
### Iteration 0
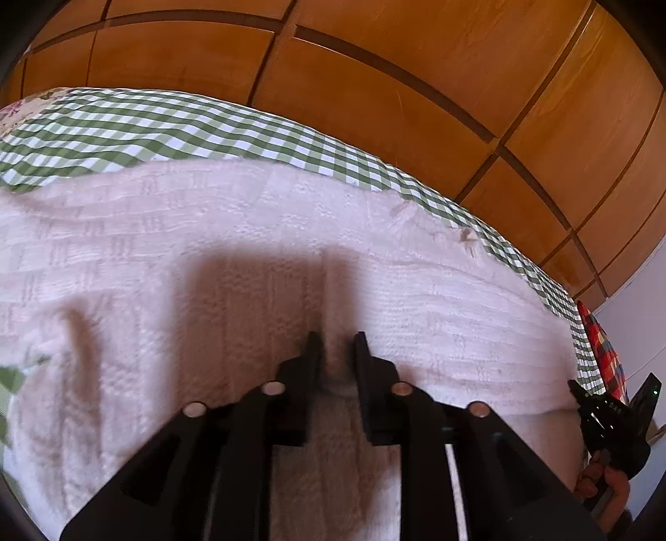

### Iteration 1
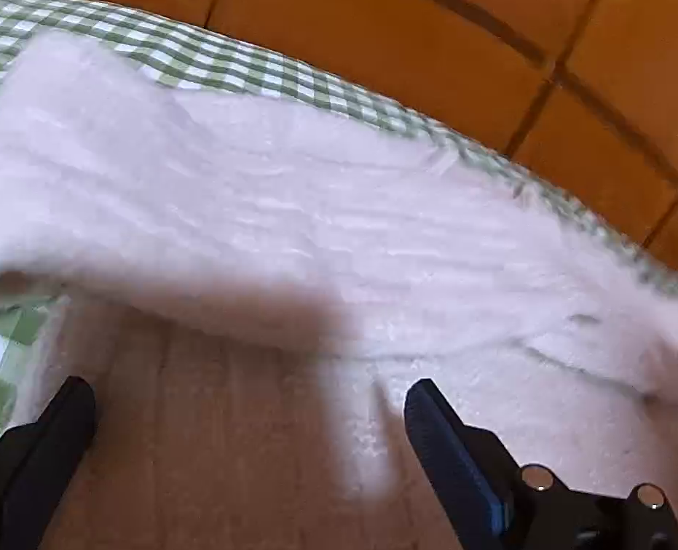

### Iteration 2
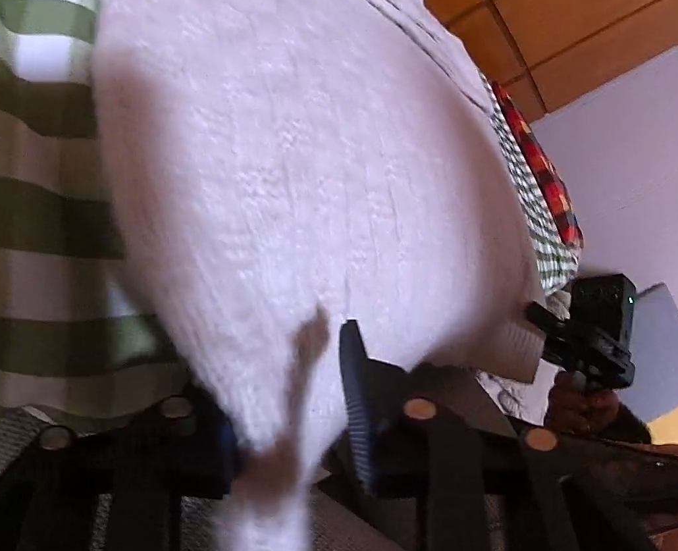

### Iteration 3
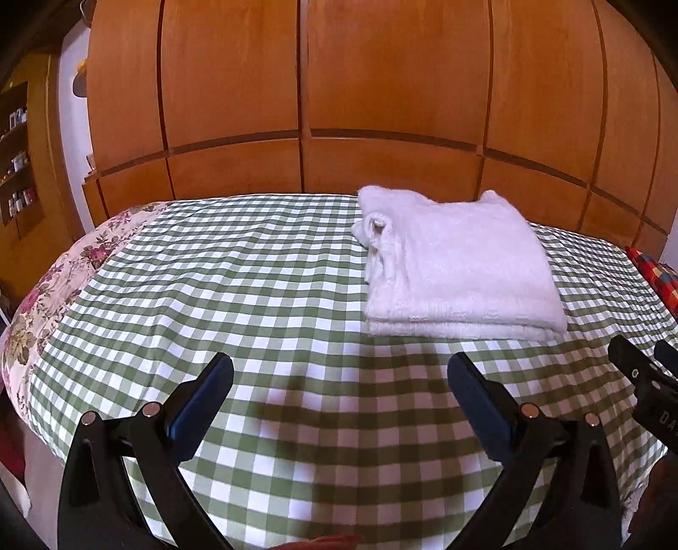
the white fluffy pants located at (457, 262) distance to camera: 23.7 centimeters
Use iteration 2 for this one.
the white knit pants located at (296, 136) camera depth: 13.9 centimeters
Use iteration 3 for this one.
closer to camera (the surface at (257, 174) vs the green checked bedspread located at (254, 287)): the green checked bedspread located at (254, 287)
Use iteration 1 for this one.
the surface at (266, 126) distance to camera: 23.1 centimeters
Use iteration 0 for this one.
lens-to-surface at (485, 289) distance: 21.5 centimeters
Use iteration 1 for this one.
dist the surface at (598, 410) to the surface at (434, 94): 40.8 centimeters
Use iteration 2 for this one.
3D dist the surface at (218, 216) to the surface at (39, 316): 5.4 centimeters
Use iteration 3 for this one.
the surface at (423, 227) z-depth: 27.1 centimeters
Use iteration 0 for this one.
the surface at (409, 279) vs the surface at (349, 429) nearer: the surface at (349, 429)
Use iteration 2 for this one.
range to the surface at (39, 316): 6.7 centimeters
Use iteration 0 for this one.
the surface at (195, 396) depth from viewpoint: 8.3 centimeters
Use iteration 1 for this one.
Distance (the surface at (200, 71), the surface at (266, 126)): 11.0 centimeters
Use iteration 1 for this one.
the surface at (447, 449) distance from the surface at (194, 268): 9.0 centimeters
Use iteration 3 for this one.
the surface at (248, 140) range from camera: 49.1 centimeters
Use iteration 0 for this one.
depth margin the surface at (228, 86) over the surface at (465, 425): 22.2 centimeters
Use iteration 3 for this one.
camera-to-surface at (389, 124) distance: 44.6 centimeters
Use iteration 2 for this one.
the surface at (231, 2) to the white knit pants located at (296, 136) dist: 6.8 centimeters
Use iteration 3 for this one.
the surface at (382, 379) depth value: 19.4 centimeters
